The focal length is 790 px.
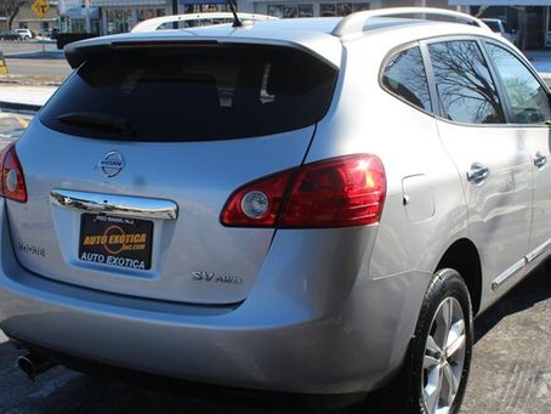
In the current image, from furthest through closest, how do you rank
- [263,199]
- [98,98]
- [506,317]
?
[506,317]
[98,98]
[263,199]

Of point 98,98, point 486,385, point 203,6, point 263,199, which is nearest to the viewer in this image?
point 263,199

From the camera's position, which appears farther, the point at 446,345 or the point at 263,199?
the point at 446,345

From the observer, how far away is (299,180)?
9.02ft

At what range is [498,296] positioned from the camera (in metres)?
4.01

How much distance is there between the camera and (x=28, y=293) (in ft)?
10.4

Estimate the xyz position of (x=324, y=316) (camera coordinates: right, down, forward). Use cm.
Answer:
(17, 38, 272)

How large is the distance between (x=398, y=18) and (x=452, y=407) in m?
1.94

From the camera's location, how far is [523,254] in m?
4.25

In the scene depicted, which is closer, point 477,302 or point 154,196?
point 154,196

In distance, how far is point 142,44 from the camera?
3298mm

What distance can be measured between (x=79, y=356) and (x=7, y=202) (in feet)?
2.45

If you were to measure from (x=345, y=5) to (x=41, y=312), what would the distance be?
4204 cm

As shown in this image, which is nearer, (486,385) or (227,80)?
(227,80)

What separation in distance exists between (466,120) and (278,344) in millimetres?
1616

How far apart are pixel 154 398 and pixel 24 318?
950 millimetres

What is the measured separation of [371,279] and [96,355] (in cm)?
108

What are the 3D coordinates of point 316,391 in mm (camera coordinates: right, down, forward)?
(145, 657, 2817)

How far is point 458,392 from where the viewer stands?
350 centimetres

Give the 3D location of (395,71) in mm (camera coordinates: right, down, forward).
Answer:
(501, -569, 3310)

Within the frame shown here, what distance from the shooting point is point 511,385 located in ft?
12.9

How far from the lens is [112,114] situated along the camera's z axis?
10.4 feet

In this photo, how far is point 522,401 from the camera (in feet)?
12.3
